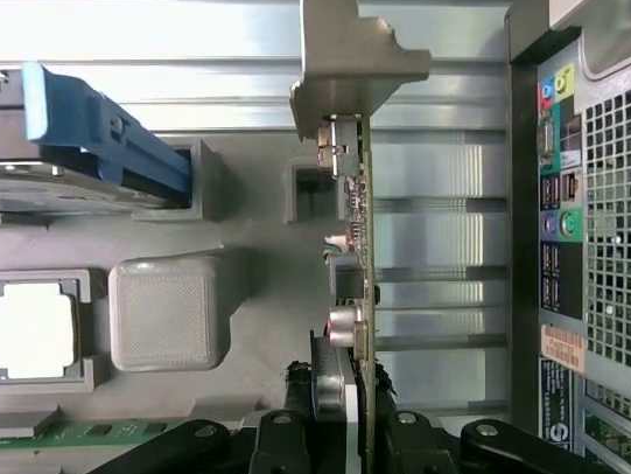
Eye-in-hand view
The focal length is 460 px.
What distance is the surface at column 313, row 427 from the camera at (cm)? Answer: Approximately 11 centimetres
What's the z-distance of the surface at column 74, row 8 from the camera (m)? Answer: Approximately 0.26 metres
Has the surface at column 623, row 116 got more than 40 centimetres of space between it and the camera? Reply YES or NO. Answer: NO
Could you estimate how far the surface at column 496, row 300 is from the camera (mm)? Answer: Approximately 265 millimetres
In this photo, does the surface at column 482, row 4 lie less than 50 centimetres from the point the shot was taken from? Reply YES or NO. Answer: YES
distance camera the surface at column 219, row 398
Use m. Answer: Approximately 0.26 metres
